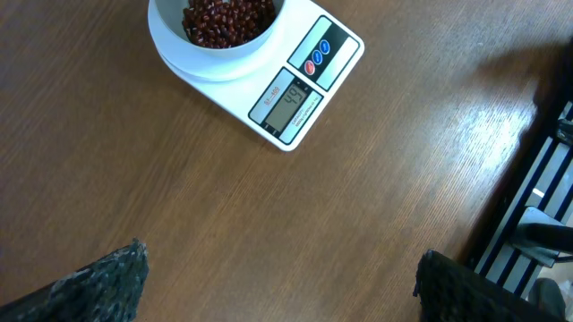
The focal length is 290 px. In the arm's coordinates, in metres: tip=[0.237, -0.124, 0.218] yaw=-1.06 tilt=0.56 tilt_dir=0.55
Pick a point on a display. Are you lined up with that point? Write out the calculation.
Display: pixel (291, 101)
Where the gripper would land: (290, 213)
Error right in the image ≈ 0.000 m
Error up in the image ≈ 0.121 m
Image right, in the arm's axes = (cos(yaw), sin(yaw)) = (cos(-1.06), sin(-1.06)) = (0.489, -0.872)
Image up, in the arm's axes = (-sin(yaw), cos(yaw)) = (0.872, 0.489)
Move = error right × image right + error up × image up = 0.000 × (0.489, -0.872) + 0.121 × (0.872, 0.489) = (0.106, 0.059) m
Target = tip + move = (0.237, -0.124) + (0.106, 0.059) = (0.343, -0.065) m
Length of the move = √(0.106² + 0.059²) = 0.121 m
Lined up (within 0.02 m)? 0.121 ≥ 0.02, so no
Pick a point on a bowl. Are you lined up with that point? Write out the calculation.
Bowl: pixel (172, 16)
Where the gripper would land: (290, 213)
Error right in the image ≈ -0.115 m
Error up in the image ≈ 0.189 m
Image right, in the arm's axes = (cos(yaw), sin(yaw)) = (cos(-1.06), sin(-1.06)) = (0.489, -0.872)
Image up, in the arm's axes = (-sin(yaw), cos(yaw)) = (0.872, 0.489)
Move = error right × image right + error up × image up = -0.115 × (0.489, -0.872) + 0.189 × (0.872, 0.489) = (0.109, 0.193) m
Target = tip + move = (0.237, -0.124) + (0.109, 0.193) = (0.346, 0.069) m
Length of the move = √(0.109² + 0.193²) = 0.222 m
Lined up (within 0.02 m)? 0.222 ≥ 0.02, so no
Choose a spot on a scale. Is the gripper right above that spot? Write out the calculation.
Scale: pixel (273, 86)
Where the gripper would land: (290, 213)
Error right in the image ≈ -0.019 m
Error up in the image ≈ 0.137 m
Image right, in the arm's axes = (cos(yaw), sin(yaw)) = (cos(-1.06), sin(-1.06)) = (0.489, -0.872)
Image up, in the arm's axes = (-sin(yaw), cos(yaw)) = (0.872, 0.489)
Move = error right × image right + error up × image up = -0.019 × (0.489, -0.872) + 0.137 × (0.872, 0.489) = (0.110, 0.084) m
Target = tip + move = (0.237, -0.124) + (0.110, 0.084) = (0.347, -0.040) m
Length of the move = √(0.110² + 0.084²) = 0.138 m
Lined up (within 0.02 m)? 0.138 ≥ 0.02, so no
